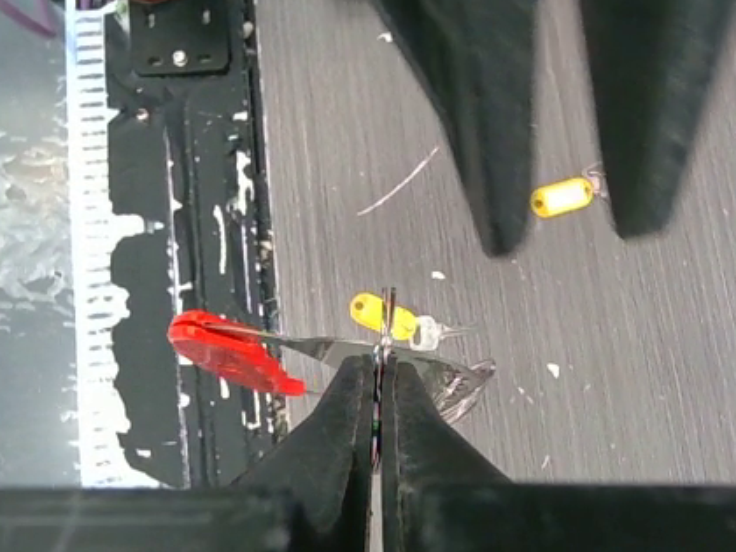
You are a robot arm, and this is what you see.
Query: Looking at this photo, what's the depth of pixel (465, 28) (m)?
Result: 0.093 metres.
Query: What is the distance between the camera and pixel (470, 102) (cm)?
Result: 10.0 centimetres.
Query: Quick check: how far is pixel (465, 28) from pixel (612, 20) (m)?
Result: 0.037 metres.
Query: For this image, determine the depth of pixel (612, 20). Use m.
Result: 0.115 metres.
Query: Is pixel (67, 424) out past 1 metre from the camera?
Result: No.
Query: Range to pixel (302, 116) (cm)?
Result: 51.1 centimetres.
